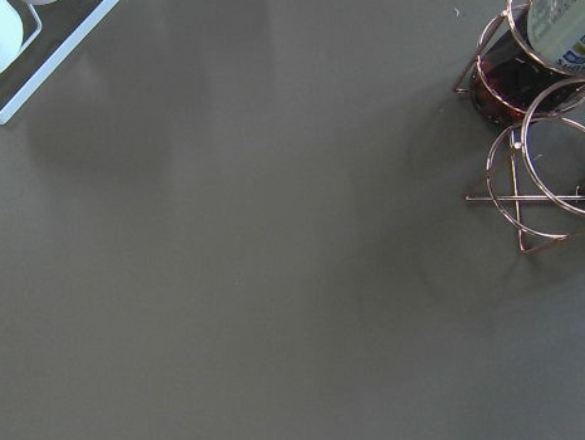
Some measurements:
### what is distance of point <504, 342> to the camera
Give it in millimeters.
Somewhere near 433 mm.

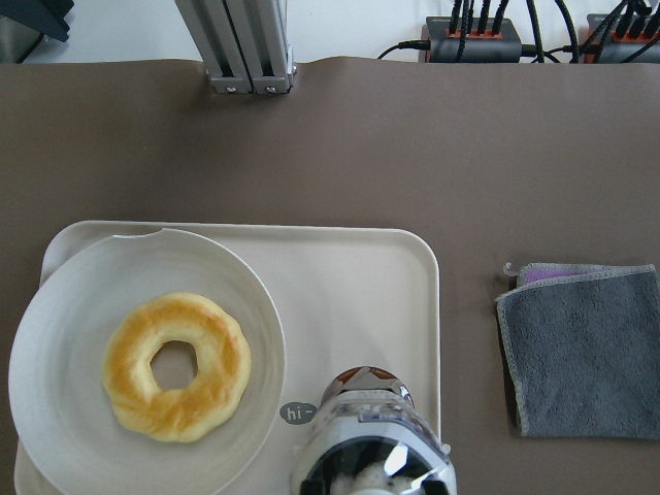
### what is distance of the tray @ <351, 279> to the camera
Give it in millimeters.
Somewhere near 374 mm.

